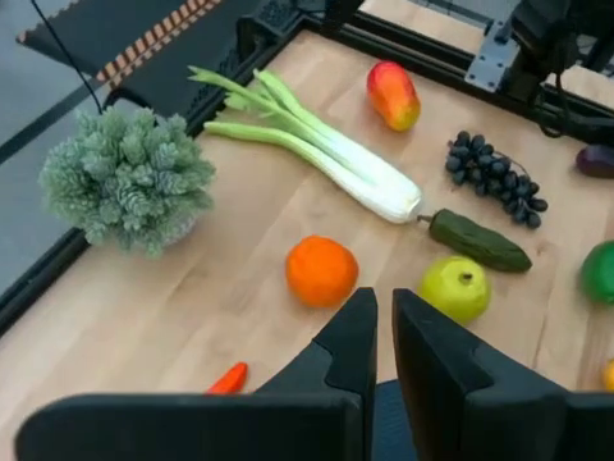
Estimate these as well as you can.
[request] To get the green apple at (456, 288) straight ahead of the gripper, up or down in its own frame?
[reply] In gripper coordinates, pointing straight at the green apple at (456, 288) requires the gripper to move down.
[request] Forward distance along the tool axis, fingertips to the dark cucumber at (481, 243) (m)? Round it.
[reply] The fingertips would draw even with the dark cucumber at (481, 243) after a forward move of 0.35m.
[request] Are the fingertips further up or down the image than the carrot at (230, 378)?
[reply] The fingertips are further up in the image.
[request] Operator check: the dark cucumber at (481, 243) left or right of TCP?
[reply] With respect to the fingers, the dark cucumber at (481, 243) is located on the right.
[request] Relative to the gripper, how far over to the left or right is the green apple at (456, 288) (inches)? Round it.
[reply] Centering the tool tip on the green apple at (456, 288) calls for a sideways translation of 4in right.
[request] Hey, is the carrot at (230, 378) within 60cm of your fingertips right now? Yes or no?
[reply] Yes
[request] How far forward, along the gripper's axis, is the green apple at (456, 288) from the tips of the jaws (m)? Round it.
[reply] Only counting the approach direction, the green apple at (456, 288) is forward of the fingertip plane by 0.27m.
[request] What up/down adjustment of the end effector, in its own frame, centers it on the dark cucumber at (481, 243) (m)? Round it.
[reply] In the tool frame, the vertical correction needed to align with the dark cucumber at (481, 243) is 0.12m down.
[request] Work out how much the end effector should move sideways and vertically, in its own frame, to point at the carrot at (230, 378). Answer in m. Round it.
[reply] The alignment correction needed for the carrot at (230, 378) in the gripper frame is 0.12m left and 0.21m down.
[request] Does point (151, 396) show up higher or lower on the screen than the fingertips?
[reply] In the picture, point (151, 396) appears lower than the fingertips.
